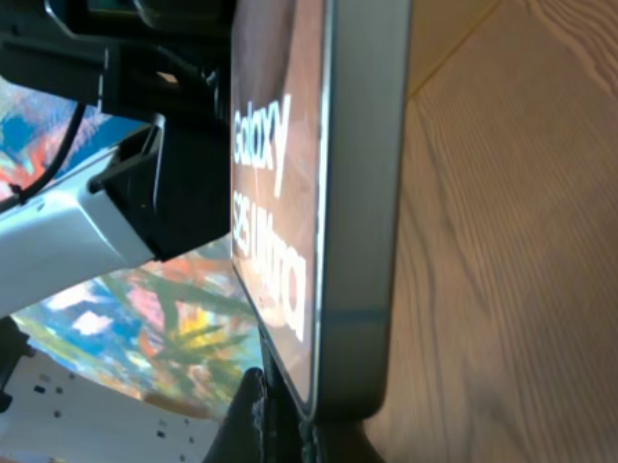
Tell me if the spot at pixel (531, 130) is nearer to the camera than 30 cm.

No

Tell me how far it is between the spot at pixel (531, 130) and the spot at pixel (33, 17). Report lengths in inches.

18.3

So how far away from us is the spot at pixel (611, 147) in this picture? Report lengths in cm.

39.4

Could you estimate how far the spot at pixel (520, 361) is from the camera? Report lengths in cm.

38.3

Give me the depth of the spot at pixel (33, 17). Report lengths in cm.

16.7

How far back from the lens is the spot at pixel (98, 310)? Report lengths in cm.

125.0

